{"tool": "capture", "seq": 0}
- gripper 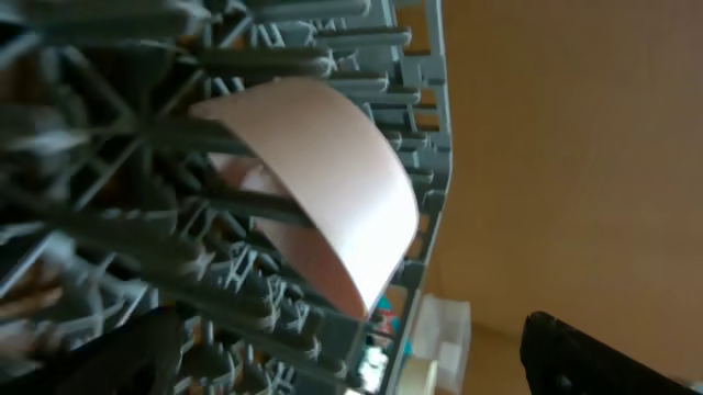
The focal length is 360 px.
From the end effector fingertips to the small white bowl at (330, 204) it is 45 millimeters.
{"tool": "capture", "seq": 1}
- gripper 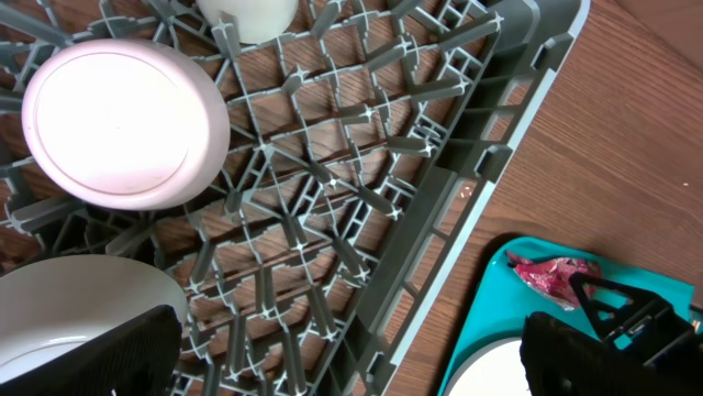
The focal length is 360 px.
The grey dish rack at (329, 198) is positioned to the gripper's left.
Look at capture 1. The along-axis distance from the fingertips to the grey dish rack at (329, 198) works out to 235 millimeters.
